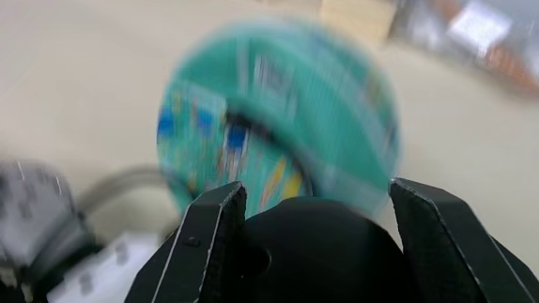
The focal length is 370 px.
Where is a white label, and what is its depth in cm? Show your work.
Position in the image: (479, 26)
Opposite edges: (457, 15), (502, 38)
Size in the image = √((502 - 457)² + (38 - 15)²) = 51 px
Physical size ≈ 6.6 cm
Depth = focal length × physical size / size in the image = 370 × 6.6 / 51 = 47.9 cm
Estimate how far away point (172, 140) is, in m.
0.265
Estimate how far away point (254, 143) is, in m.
0.240
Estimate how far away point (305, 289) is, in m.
0.071
